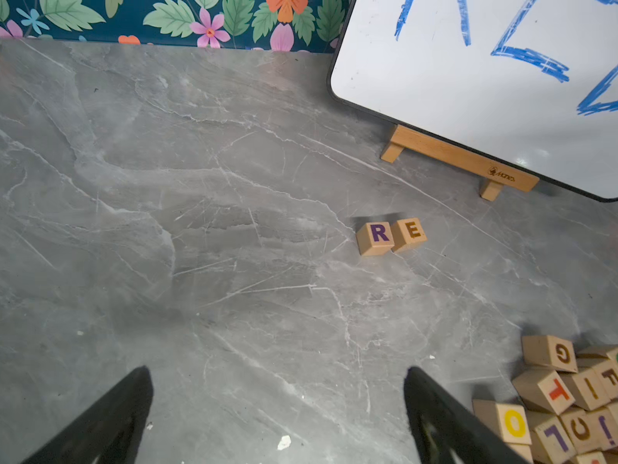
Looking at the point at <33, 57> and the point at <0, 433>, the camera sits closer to the point at <0, 433>.
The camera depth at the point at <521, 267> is 38 centimetres.
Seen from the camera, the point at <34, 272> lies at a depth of 23 centimetres.
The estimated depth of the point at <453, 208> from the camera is 39 centimetres.
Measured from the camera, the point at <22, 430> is 19 centimetres away.
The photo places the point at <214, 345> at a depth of 25 centimetres.
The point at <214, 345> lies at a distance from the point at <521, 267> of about 40 centimetres.
